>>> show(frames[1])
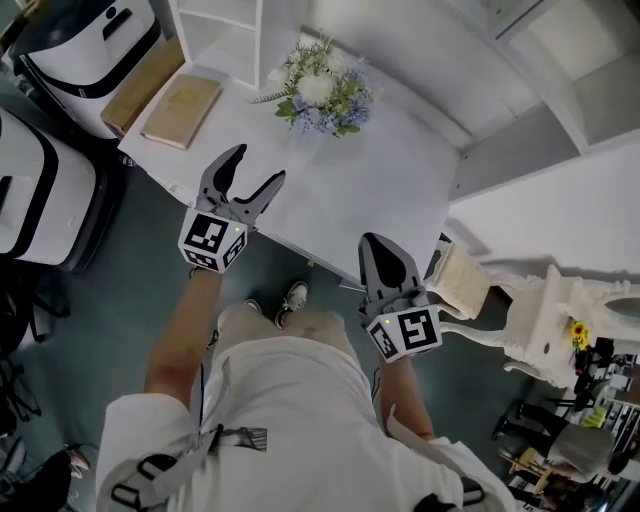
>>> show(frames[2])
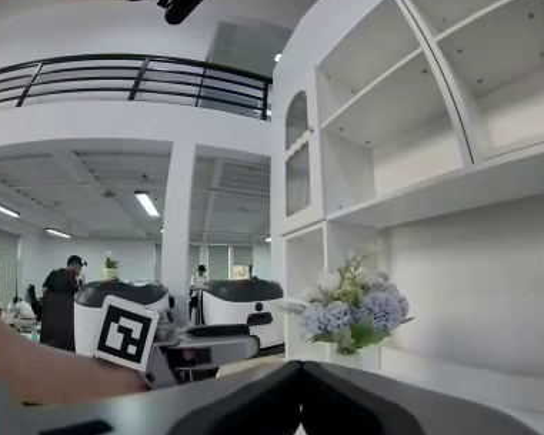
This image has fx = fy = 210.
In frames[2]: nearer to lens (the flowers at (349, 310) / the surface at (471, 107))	flowers at (349, 310)
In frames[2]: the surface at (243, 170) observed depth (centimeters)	273.6
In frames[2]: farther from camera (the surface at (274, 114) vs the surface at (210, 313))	surface at (274, 114)
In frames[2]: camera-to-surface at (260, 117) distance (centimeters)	252.5
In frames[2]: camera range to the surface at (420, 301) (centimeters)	54.8
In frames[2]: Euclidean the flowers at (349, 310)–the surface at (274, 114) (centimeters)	235.3
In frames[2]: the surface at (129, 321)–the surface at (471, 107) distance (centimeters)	65.2
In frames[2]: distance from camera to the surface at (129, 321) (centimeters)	18.3
